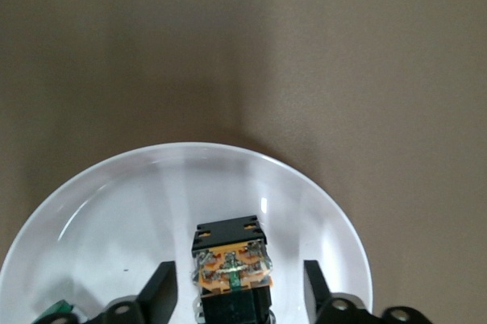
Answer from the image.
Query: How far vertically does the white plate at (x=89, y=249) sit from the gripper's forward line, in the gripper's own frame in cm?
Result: 1.5 up
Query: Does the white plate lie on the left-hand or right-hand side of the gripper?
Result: left
